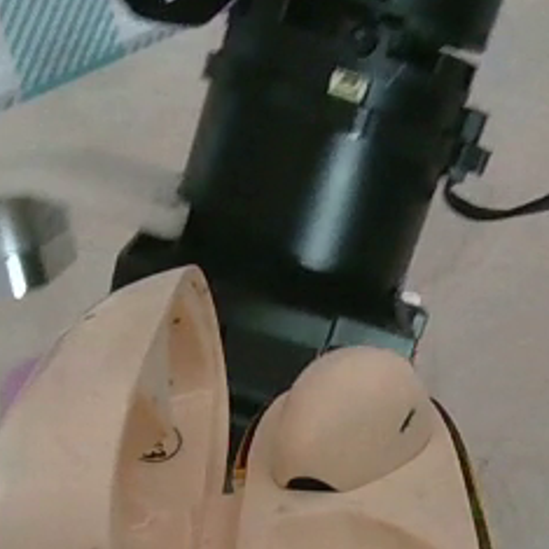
(1) If we keep only the pixel columns to the right of the seated cream bud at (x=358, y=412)'s center, is the lid's center kept?
Solution: No.
(2) In this frame rotated by 180 degrees, is the seated cream bud to the right or left of the lid?
Solution: Left.
